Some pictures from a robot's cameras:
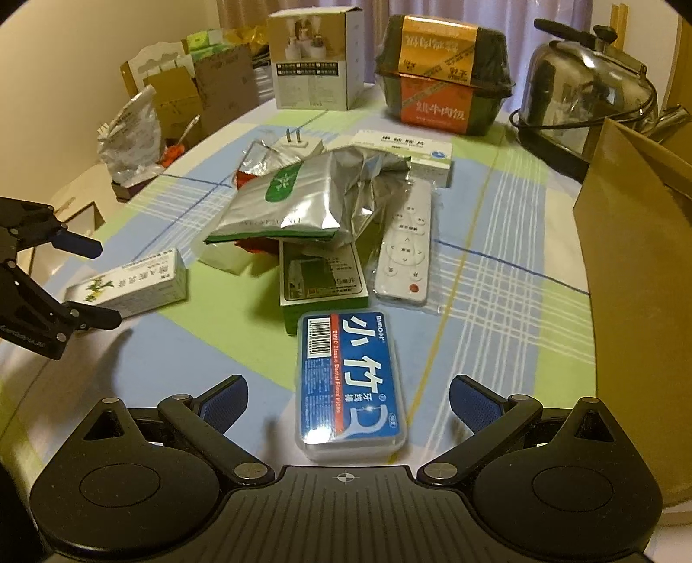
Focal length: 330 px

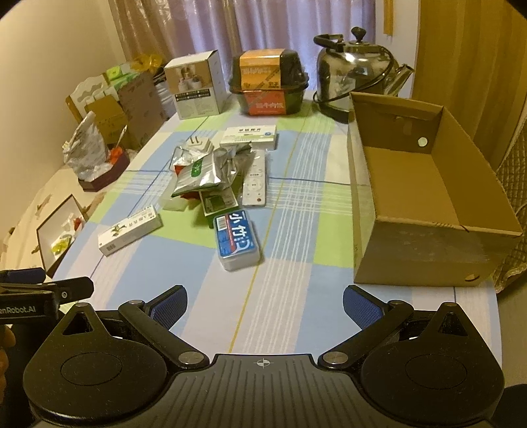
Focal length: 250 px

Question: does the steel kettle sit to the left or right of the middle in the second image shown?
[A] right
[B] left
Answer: [A] right

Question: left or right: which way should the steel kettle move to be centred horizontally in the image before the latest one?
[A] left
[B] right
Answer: [A] left

